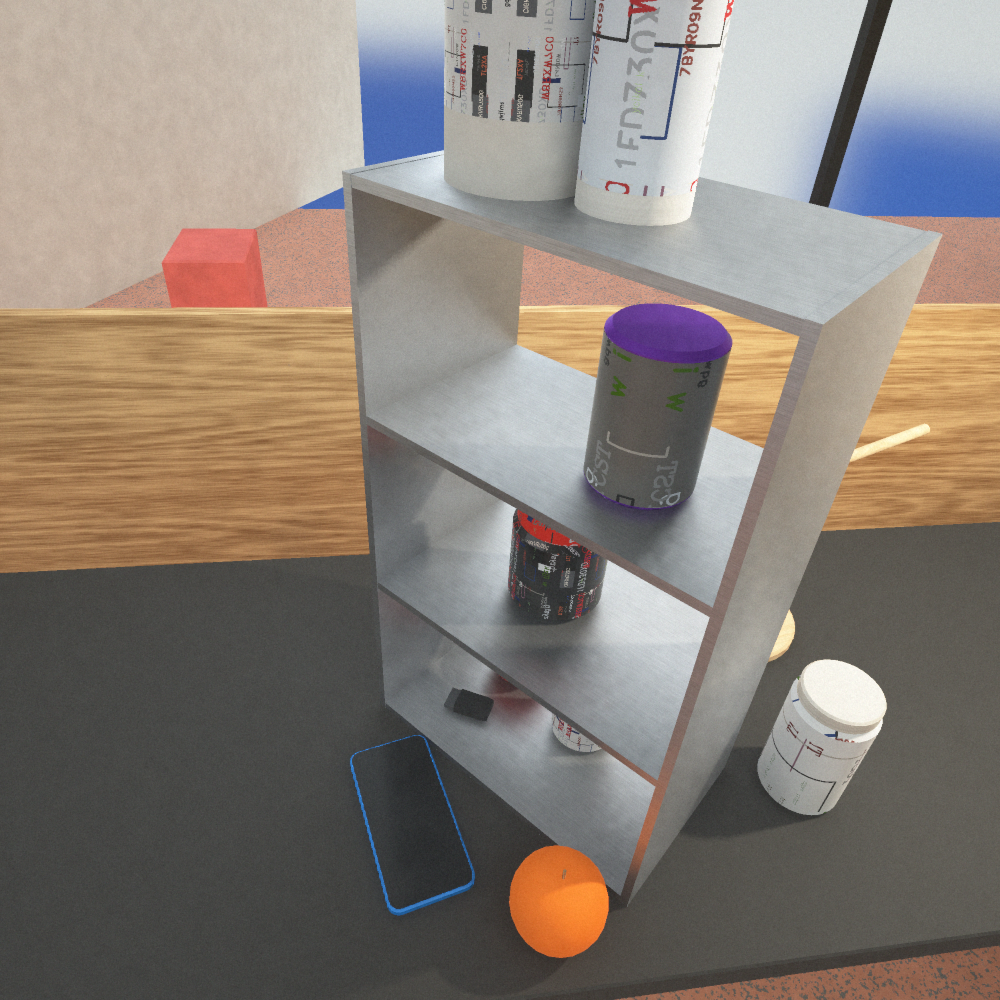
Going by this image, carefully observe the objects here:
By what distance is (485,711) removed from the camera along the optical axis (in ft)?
2.410

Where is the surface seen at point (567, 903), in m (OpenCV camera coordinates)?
(0.049, 0.294, 0.543)

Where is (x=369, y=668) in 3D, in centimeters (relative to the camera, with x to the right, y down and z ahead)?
(-13.9, 17.9, 79.0)

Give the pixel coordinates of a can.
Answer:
[654,403]

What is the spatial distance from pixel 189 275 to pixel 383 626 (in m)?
1.101

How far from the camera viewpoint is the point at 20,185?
289.4cm

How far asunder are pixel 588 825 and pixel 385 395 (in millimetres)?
412

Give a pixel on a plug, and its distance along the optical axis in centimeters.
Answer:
[469,704], 74.0 centimeters

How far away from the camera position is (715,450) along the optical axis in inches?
20.94

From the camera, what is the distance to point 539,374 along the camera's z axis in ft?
2.000

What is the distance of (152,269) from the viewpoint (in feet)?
11.914

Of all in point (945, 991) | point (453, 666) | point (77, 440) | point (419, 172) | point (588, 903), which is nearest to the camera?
point (419, 172)

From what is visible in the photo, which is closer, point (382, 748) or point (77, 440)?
point (382, 748)

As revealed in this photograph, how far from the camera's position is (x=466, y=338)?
1.950ft

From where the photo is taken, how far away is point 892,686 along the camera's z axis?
808 mm

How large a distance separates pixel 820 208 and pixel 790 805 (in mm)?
513

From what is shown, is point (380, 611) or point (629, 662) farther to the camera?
point (380, 611)

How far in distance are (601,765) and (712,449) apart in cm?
33.9

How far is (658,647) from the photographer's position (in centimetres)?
60.3
